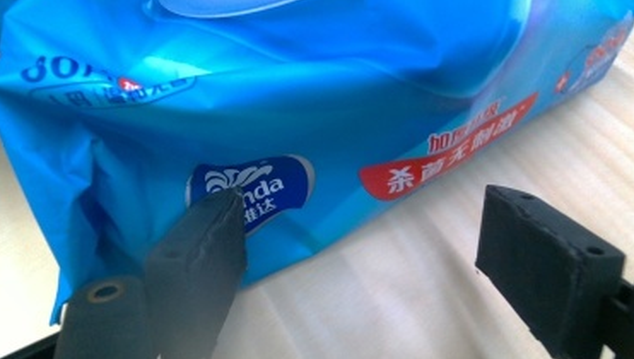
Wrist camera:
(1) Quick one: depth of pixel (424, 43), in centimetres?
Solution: 8.7 cm
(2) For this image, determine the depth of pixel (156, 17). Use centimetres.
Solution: 8.5 cm
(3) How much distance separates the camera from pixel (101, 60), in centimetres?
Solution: 7.0 cm
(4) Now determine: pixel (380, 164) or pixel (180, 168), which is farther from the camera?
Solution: pixel (380, 164)
